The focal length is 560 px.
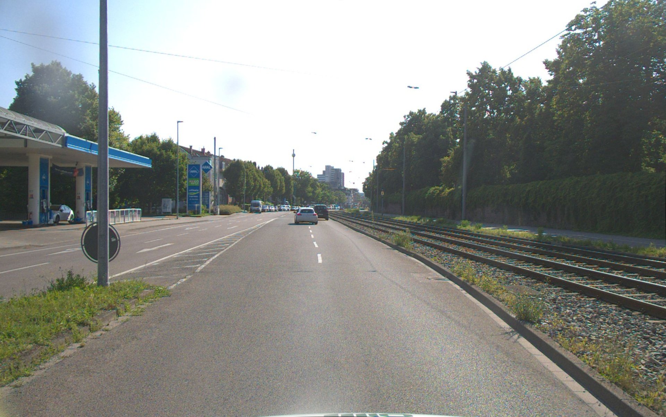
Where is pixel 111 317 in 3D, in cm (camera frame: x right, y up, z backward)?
(-297, -139, -732)

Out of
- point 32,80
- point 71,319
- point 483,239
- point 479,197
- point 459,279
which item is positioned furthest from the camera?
point 32,80

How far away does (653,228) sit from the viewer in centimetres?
2505

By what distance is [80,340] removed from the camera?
20.3ft

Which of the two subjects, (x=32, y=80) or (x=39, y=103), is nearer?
(x=39, y=103)

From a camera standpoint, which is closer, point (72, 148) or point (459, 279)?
point (459, 279)

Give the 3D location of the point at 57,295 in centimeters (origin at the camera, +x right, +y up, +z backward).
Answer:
(-396, -121, -789)

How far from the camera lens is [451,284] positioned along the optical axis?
11.2 metres

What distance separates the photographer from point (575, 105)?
36372 millimetres

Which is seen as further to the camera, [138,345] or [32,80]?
[32,80]

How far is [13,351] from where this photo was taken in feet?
16.8

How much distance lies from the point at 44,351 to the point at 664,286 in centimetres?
1039

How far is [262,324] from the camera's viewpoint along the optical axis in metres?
7.27

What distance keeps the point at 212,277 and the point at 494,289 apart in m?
5.76

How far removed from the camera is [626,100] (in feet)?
116

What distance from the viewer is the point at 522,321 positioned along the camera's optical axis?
7185 millimetres

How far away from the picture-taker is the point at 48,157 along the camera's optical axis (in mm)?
41861

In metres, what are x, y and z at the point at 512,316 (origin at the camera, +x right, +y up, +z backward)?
(2.40, -1.47, -7.75)

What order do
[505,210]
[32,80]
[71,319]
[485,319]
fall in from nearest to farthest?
[71,319] → [485,319] → [505,210] → [32,80]

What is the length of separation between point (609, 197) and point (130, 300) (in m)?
26.6

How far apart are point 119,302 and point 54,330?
2005 mm

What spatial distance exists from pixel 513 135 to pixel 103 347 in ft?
162

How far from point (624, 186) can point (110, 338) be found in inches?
1059
